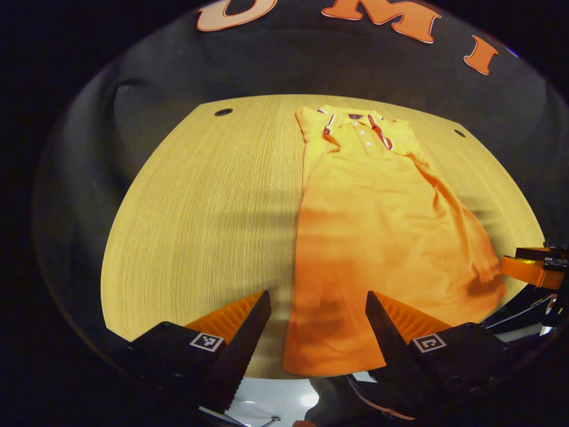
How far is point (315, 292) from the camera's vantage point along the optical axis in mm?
174

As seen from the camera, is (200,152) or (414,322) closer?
(414,322)

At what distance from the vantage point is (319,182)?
0.26 meters

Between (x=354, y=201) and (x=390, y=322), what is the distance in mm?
184

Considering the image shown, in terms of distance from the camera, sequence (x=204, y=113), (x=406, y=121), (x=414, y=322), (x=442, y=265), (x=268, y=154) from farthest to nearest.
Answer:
1. (x=204, y=113)
2. (x=406, y=121)
3. (x=268, y=154)
4. (x=442, y=265)
5. (x=414, y=322)

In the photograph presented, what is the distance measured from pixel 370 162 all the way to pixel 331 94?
18.03 inches

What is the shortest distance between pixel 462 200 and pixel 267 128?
0.44 meters

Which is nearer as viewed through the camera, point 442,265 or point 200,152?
point 442,265

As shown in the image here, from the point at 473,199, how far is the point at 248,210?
0.42 m

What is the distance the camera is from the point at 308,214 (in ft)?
0.75

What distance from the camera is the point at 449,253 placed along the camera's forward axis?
177 mm

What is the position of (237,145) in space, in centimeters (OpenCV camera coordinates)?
(-9.6, -14.8, 34.2)

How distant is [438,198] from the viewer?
0.23 m

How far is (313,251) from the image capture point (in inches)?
7.92

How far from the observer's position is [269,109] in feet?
1.53

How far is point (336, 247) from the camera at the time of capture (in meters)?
0.20

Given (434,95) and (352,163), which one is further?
(434,95)

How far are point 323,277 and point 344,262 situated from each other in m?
0.03

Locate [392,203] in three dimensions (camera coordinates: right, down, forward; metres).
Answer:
(0.148, -0.017, 0.230)

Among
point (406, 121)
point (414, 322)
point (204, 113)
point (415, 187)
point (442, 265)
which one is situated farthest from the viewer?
point (204, 113)

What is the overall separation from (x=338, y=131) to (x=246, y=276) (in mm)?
355

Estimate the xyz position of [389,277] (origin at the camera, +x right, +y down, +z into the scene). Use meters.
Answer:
(0.113, 0.082, 0.175)

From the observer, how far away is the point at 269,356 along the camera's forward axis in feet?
0.44
